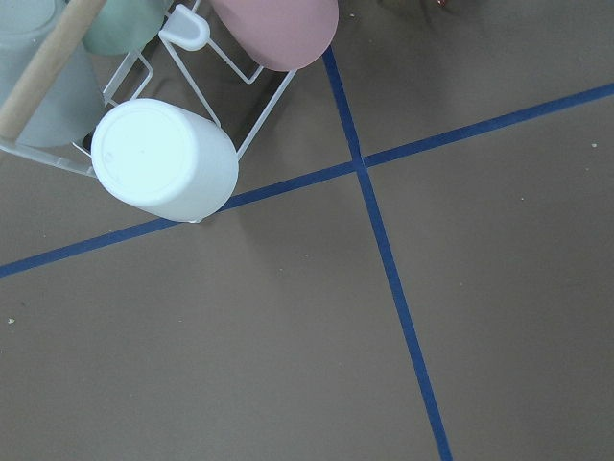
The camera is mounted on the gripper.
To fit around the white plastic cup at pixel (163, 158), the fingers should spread 5.8 cm.
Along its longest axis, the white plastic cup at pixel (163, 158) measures 9.0 cm.
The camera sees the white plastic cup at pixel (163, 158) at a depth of 23.5 cm.
